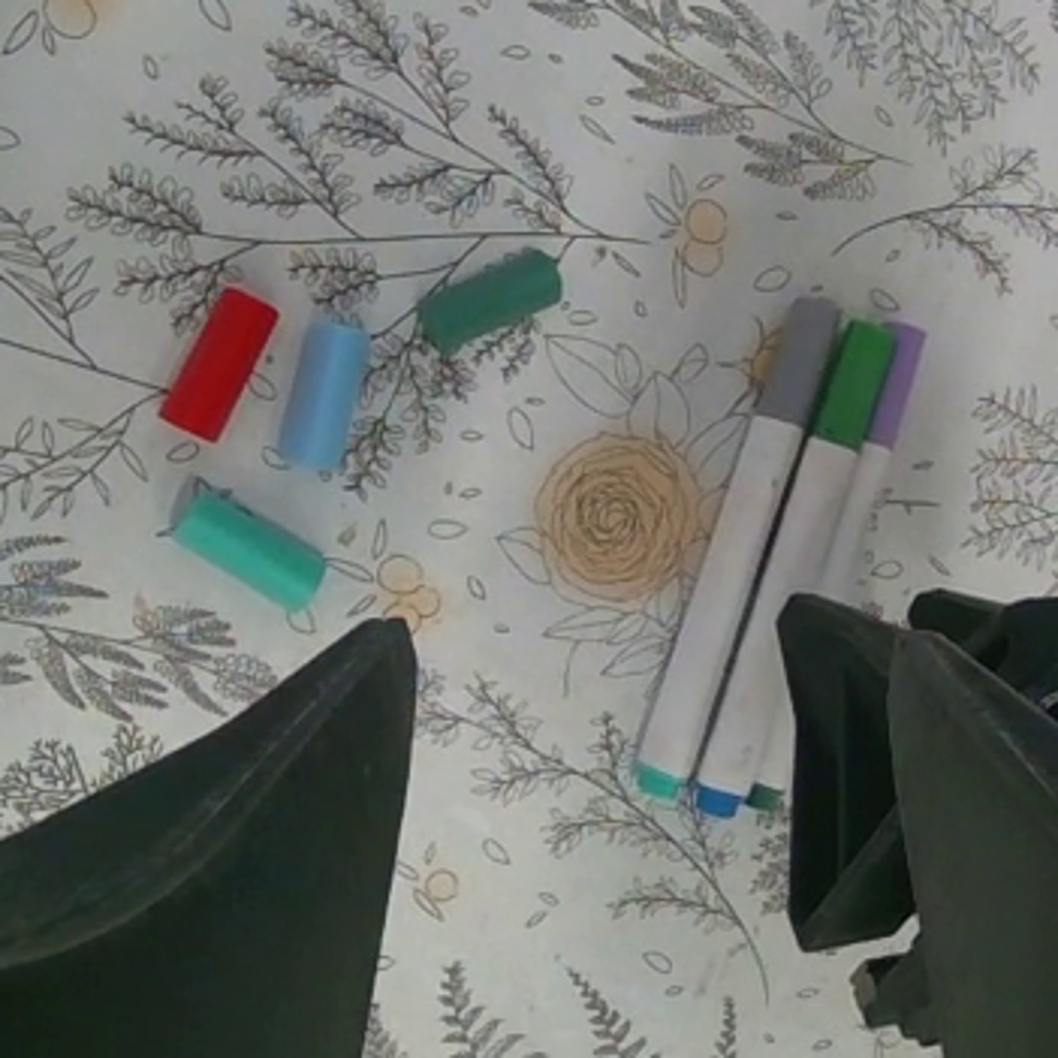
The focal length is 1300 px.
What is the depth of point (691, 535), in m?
0.308
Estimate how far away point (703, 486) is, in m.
0.309
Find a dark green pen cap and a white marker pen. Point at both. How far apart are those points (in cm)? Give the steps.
Dark green pen cap: pixel (863, 357), depth ≈ 30.8 cm
White marker pen: pixel (773, 435), depth ≈ 30.4 cm
Offset across the image ≈ 2.9 cm
Depth offset = 30.8 − 30.4 = 0.4 cm
Straight-line distance = √(offset across the image² + depth offset²) = √(2.9² + 0.4²) = 2.9 cm
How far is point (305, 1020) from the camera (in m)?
0.106
